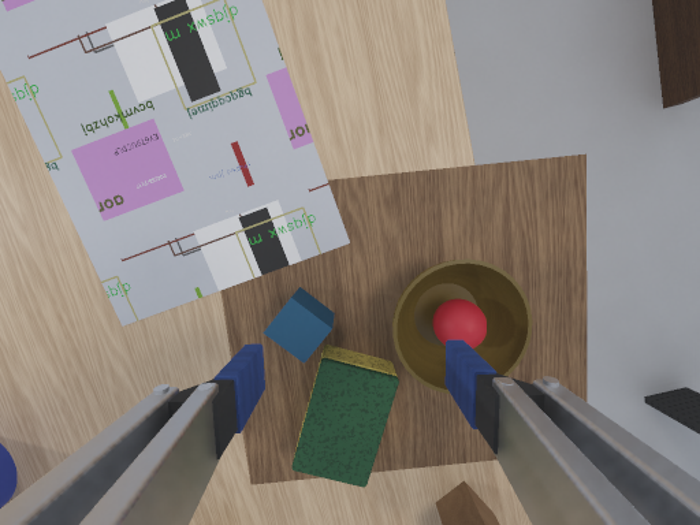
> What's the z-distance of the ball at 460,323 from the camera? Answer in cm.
About 20.1cm
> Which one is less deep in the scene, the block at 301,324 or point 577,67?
The block at 301,324
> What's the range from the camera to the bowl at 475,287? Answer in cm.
About 23.3cm
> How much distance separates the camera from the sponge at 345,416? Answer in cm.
About 21.8cm
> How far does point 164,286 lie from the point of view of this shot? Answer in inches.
About 9.3in
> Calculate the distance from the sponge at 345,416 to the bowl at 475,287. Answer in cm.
About 14.8cm
